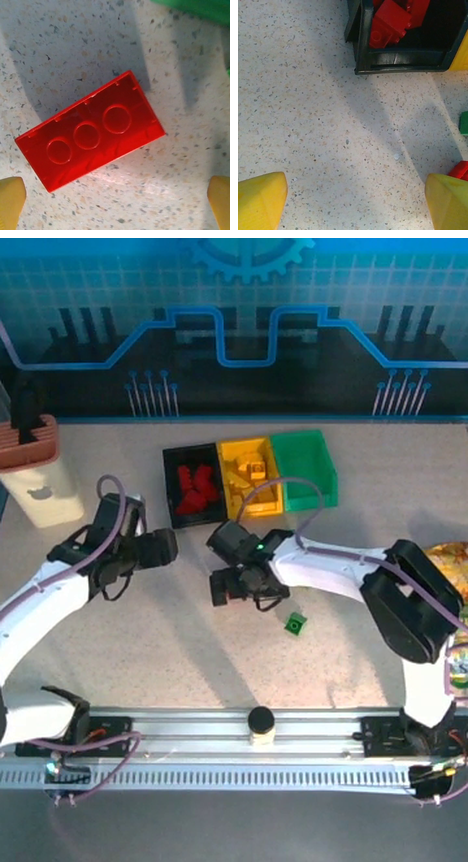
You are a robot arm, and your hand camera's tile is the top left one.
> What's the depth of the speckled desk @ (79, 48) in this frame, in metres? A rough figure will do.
0.10 metres
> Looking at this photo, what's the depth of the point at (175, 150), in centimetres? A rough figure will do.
11 centimetres
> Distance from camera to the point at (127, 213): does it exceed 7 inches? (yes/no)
No
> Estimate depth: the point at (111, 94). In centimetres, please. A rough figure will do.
8 centimetres
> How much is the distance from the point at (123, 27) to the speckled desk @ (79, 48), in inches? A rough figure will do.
1 inch
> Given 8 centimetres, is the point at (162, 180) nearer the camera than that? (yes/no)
No
